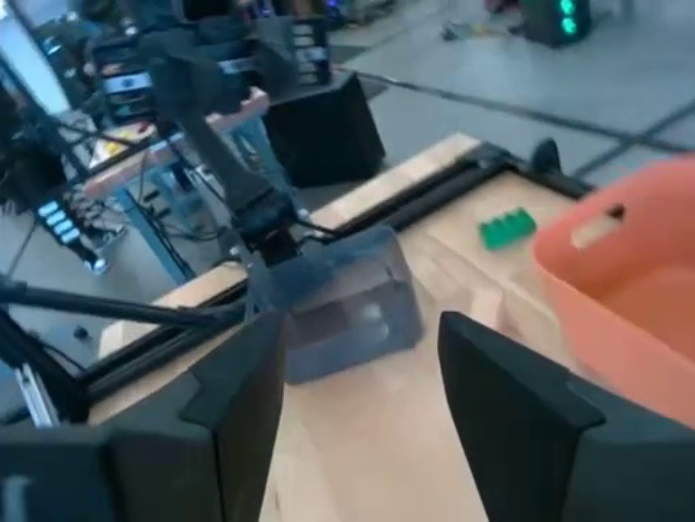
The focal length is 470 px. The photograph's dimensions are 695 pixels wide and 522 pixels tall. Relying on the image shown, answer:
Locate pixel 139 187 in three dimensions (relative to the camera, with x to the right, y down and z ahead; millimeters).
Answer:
(-781, -275, 1699)

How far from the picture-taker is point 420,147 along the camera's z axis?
9.105 ft

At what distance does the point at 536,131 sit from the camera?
2461mm

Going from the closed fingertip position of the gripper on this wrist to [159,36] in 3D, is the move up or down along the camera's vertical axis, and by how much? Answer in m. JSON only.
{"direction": "up", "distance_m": 0.187}

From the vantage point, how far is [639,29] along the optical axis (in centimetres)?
299.9

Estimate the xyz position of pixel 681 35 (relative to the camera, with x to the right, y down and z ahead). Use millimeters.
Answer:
(1895, -1282, 2744)

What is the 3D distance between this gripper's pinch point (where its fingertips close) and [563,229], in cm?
34.8

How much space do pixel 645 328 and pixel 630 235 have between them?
0.08 m

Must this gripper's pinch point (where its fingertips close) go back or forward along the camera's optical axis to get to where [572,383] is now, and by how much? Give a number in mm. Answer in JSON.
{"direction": "back", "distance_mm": 37}

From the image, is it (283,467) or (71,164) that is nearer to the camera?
(283,467)

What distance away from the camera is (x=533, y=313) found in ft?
1.60

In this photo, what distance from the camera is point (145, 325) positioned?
726 millimetres

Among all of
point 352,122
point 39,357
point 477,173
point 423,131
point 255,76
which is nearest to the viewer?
point 255,76

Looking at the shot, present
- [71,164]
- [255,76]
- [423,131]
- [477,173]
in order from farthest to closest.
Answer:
1. [423,131]
2. [71,164]
3. [477,173]
4. [255,76]

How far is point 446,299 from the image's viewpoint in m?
0.55

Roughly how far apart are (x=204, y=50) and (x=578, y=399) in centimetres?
38.2

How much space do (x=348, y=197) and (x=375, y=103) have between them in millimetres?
3001

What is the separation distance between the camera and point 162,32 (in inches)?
13.40

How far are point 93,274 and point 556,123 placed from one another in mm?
2791

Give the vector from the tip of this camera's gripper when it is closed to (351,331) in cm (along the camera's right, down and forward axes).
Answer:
(-0.1, 5.6, 38.3)

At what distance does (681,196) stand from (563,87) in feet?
8.86

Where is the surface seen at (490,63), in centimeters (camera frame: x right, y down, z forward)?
(103.3, -144.0, 344.2)

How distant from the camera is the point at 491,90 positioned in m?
3.05

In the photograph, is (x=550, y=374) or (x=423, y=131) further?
(x=423, y=131)

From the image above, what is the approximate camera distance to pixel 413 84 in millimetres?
3652

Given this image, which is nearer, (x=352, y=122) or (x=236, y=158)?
(x=236, y=158)

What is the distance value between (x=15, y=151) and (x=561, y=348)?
1.99m
